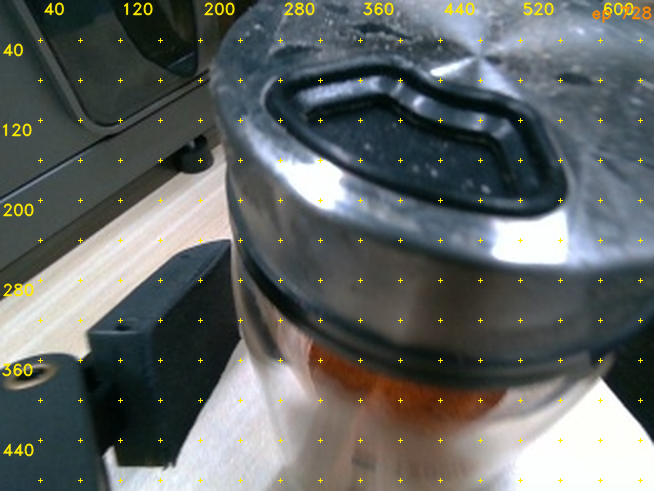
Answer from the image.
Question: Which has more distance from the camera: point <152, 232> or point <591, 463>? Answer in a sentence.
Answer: The farther one is point <152, 232>.

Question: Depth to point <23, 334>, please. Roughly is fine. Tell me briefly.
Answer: Roughly 0.13 m from the viewpoint.

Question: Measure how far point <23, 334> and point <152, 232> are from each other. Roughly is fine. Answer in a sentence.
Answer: That's roughly 0.04 m.

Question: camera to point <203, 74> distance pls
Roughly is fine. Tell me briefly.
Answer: Somewhere near 0.18 m.

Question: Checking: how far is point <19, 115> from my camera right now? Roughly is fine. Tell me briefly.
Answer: Looks like 0.14 m.

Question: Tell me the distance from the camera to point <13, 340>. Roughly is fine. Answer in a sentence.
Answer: Point <13, 340> sits about 0.13 m away.

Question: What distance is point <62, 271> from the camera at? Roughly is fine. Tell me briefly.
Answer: Estimated at 0.14 m.

